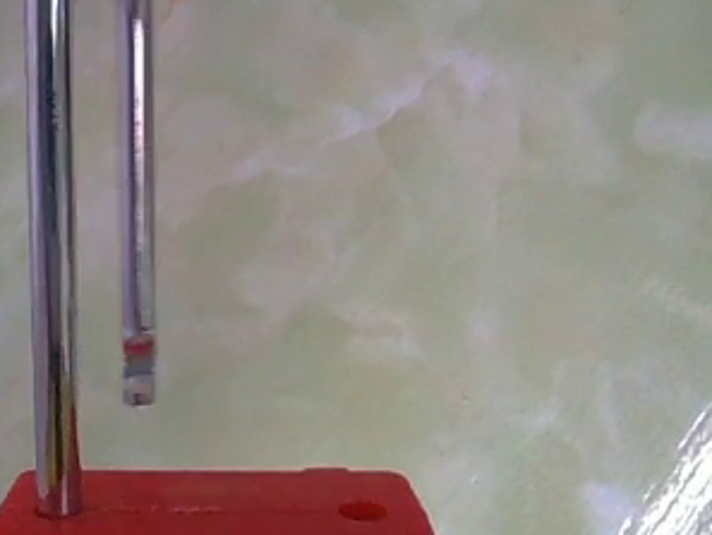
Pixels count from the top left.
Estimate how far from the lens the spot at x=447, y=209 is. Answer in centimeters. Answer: Approximately 21.4 cm.
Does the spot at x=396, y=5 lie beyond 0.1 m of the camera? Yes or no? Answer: Yes
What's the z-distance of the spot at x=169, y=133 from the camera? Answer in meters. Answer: Somewhere near 0.210 m.
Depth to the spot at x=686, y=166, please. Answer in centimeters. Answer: It's roughly 22.1 cm from the lens.
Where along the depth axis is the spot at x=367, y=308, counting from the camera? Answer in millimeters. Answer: Estimated at 209 mm.
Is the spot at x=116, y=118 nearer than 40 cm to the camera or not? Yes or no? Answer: Yes
